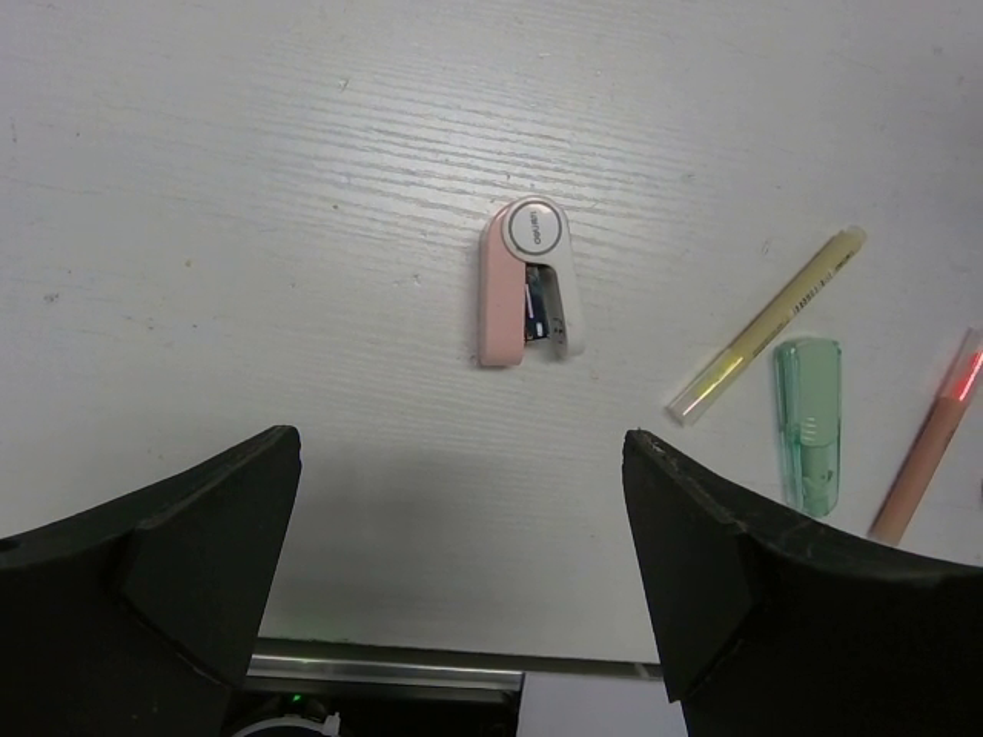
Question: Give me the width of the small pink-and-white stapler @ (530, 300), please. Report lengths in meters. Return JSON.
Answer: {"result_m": 0.036}

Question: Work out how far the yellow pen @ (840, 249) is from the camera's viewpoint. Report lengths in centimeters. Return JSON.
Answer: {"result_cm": 26.9}

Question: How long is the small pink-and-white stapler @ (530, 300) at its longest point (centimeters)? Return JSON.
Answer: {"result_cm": 5.5}

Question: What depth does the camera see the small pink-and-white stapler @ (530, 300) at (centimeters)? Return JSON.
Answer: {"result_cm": 24.1}

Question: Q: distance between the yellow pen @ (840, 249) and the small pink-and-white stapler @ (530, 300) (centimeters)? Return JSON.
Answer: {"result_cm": 14.8}

